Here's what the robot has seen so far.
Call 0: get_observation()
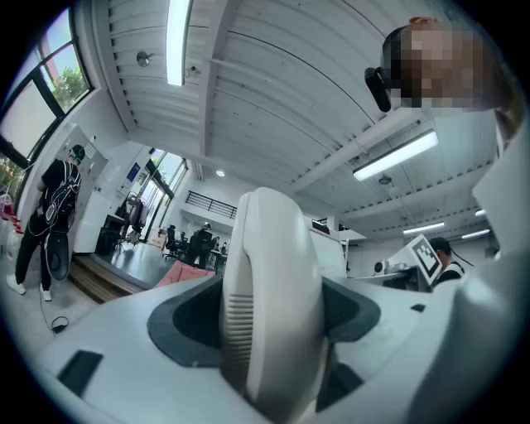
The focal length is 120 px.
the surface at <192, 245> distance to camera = 2.1 m
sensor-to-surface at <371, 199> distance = 2.3 m
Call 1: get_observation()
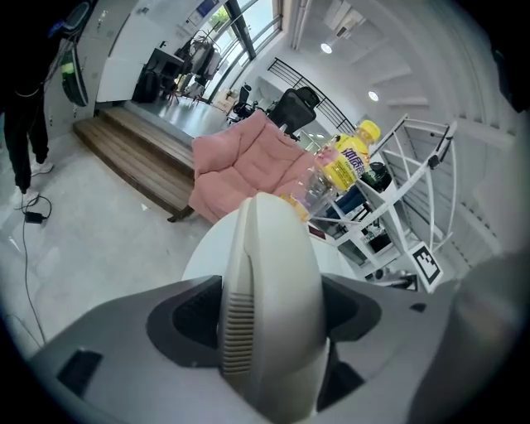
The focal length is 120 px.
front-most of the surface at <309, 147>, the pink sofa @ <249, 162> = the pink sofa @ <249, 162>
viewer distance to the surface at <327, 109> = 4.7 m
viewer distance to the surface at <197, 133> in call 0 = 1.8 m
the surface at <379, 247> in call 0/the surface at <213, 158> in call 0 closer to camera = the surface at <213, 158> in call 0
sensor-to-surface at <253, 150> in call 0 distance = 2.0 m
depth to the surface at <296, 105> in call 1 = 1.1 m
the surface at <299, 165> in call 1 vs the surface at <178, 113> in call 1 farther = the surface at <178, 113> in call 1
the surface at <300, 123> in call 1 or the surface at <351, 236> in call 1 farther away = the surface at <300, 123> in call 1
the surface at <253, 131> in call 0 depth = 1.7 m
